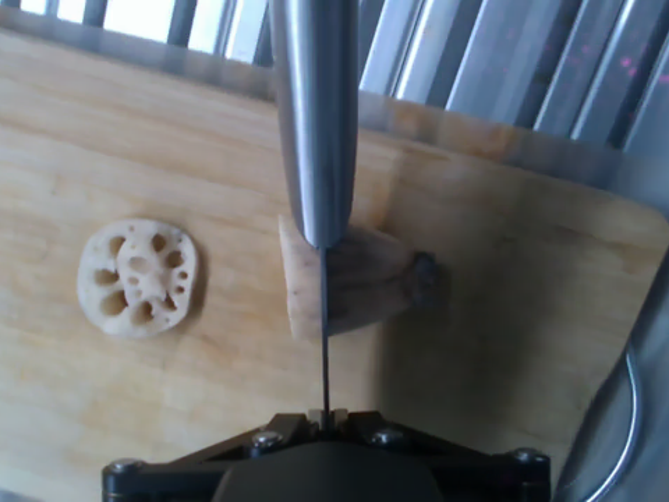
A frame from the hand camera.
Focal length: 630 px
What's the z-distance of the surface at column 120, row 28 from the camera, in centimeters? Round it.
About 29 centimeters.

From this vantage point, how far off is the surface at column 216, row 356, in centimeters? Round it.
The camera is 31 centimeters from the surface at column 216, row 356.

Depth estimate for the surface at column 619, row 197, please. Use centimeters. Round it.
That's 27 centimeters.

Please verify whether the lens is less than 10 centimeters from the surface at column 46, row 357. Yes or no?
no

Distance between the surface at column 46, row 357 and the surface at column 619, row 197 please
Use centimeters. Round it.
roughly 28 centimeters

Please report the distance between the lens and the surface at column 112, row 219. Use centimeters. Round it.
It's 30 centimeters away.

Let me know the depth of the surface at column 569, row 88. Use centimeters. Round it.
That's 28 centimeters.

